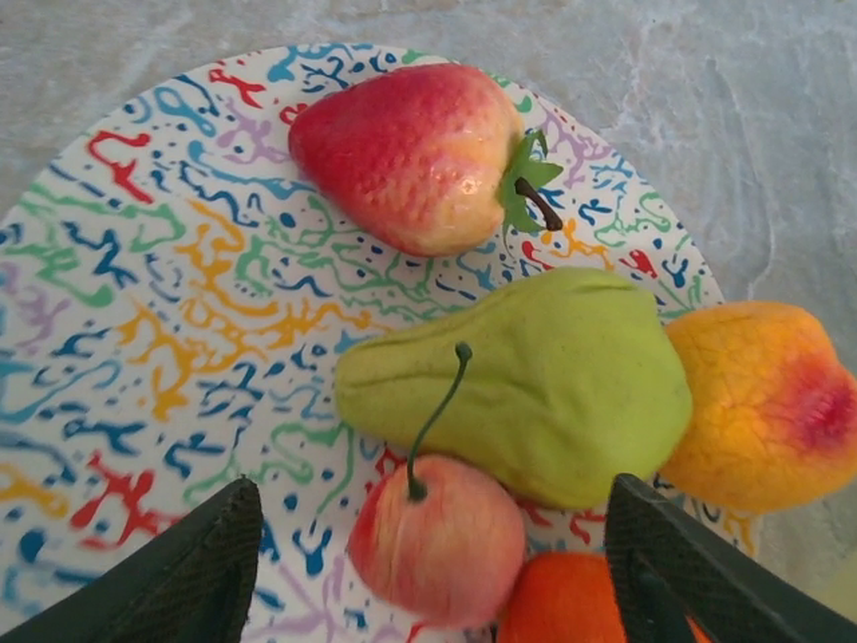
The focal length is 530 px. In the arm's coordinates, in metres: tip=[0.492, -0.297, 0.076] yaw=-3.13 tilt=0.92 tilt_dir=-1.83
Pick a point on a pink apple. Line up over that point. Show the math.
Pink apple: pixel (442, 555)
Where the gripper would land: (392, 513)
Gap right in the image ≈ 0.010 m
Gap up in the image ≈ -0.009 m
Image right, in the arm's axes = (cos(yaw), sin(yaw)) = (cos(-3.13), sin(-3.13)) = (-1.000, -0.012)
Image up, in the arm's axes = (-sin(yaw), cos(yaw)) = (0.012, -1.000)
Move = gap right × image right + gap up × image up = 0.010 × (-1.000, -0.012) + (-0.009) × (0.012, -1.000) = (-0.010, 0.009) m
New position = tip + move = (0.492, -0.297) + (-0.010, 0.009) = (0.482, -0.288) m
Length of the move = √((-0.010)² + 0.009²) = 0.013 m
Lined up already (within 0.02 m)? 0.013 < 0.02, so yes
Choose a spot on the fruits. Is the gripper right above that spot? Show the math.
Fruits: pixel (536, 383)
Where the gripper would land: (392, 513)
Gap right in the image ≈ 0.027 m
Gap up in the image ≈ 0.027 m
Image right, in the arm's axes = (cos(yaw), sin(yaw)) = (cos(-3.13), sin(-3.13)) = (-1.000, -0.012)
Image up, in the arm's axes = (-sin(yaw), cos(yaw)) = (0.012, -1.000)
Move = gap right × image right + gap up × image up = 0.027 × (-1.000, -0.012) + 0.027 × (0.012, -1.000) = (-0.027, -0.027) m
New position = tip + move = (0.492, -0.297) + (-0.027, -0.027) = (0.465, -0.324) m
Length of the move = √((-0.027)² + (-0.027)²) = 0.038 m
Lined up (within 0.02 m)? 0.038 ≥ 0.02, so no
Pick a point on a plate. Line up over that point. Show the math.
Plate: pixel (147, 335)
Where the gripper would land: (392, 513)
Gap right in the image ≈ -0.064 m
Gap up in the image ≈ 0.049 m
Image right, in the arm's axes = (cos(yaw), sin(yaw)) = (cos(-3.13), sin(-3.13)) = (-1.000, -0.012)
Image up, in the arm's axes = (-sin(yaw), cos(yaw)) = (0.012, -1.000)
Move = gap right × image right + gap up × image up = -0.064 × (-1.000, -0.012) + 0.049 × (0.012, -1.000) = (0.065, -0.048) m
New position = tip + move = (0.492, -0.297) + (0.065, -0.048) = (0.557, -0.345) m
Length of the move = √(0.065² + (-0.048)²) = 0.081 m
Lined up already (within 0.02 m)? 0.081 ≥ 0.02, so no
